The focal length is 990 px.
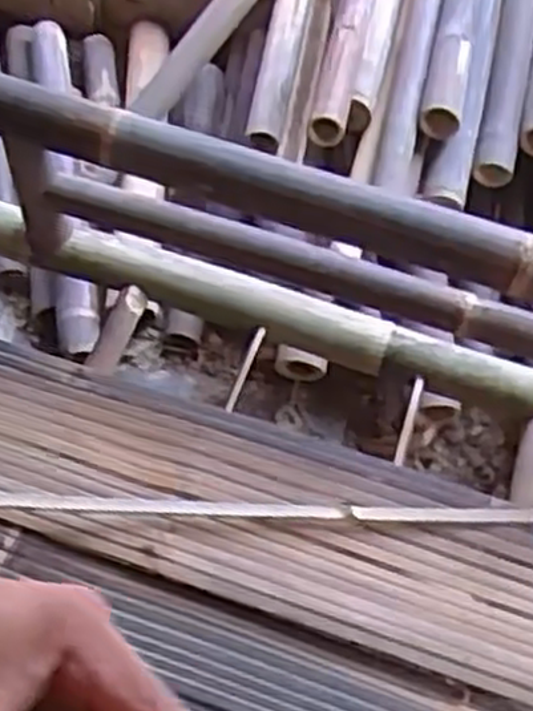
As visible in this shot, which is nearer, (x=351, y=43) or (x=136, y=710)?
(x=136, y=710)

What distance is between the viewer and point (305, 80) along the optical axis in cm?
162.8

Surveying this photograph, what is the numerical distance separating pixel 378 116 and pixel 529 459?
66.2 cm

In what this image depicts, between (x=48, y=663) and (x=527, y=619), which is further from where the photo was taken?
(x=527, y=619)

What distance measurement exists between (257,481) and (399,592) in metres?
0.197

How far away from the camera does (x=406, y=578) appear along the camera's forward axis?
1114 mm

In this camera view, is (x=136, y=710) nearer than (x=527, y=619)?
Yes

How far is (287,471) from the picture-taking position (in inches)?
45.26

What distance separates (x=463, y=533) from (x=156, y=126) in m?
0.570

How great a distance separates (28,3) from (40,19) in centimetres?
3.3

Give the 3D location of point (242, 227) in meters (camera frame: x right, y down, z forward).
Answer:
(-0.028, -0.151, 1.158)

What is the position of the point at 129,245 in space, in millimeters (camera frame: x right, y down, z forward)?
(-173, -140, 1240)

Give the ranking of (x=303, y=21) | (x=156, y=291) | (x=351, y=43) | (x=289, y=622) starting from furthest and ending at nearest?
(x=303, y=21)
(x=351, y=43)
(x=156, y=291)
(x=289, y=622)

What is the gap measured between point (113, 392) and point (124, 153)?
29.3 centimetres

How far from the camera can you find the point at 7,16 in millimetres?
1697

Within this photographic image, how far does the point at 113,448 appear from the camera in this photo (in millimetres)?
1145

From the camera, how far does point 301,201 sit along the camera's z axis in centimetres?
101.8

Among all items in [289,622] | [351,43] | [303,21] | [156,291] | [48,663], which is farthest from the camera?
[303,21]

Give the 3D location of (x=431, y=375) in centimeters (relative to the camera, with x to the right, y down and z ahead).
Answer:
(21.0, 2.4, 126.8)

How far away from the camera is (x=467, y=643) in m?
1.087

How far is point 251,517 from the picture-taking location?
3.673 ft

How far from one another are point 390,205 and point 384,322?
0.895 ft

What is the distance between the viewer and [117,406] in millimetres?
1165
